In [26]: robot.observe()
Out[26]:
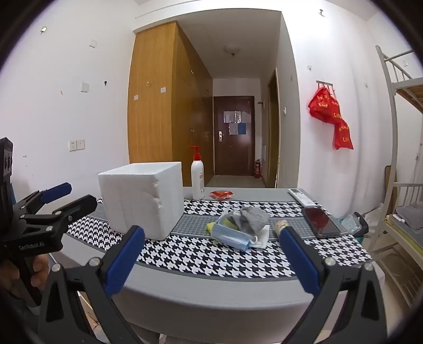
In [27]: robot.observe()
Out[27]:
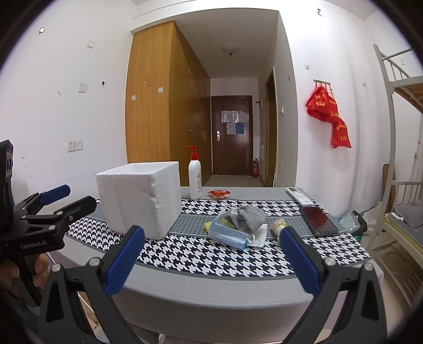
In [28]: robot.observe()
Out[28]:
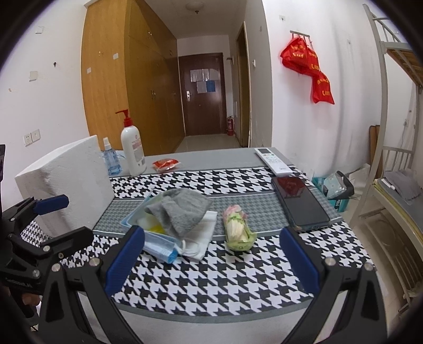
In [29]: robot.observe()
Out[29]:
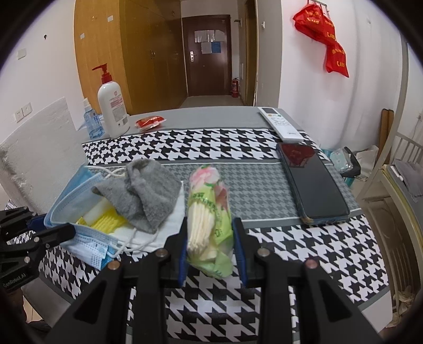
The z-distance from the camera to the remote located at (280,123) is 314 mm.
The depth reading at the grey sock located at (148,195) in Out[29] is 148 mm.
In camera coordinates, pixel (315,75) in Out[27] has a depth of 1081 mm.
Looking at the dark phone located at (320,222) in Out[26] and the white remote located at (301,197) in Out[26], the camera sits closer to the dark phone.
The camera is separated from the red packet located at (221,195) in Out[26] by 594 mm.
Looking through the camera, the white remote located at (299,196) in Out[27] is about 535 mm away.
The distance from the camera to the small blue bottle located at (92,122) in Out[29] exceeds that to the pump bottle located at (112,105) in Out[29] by 48 mm.
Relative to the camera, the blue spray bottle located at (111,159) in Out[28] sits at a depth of 454 mm.
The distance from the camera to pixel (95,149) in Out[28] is 278 mm.
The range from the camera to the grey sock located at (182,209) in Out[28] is 214 mm.
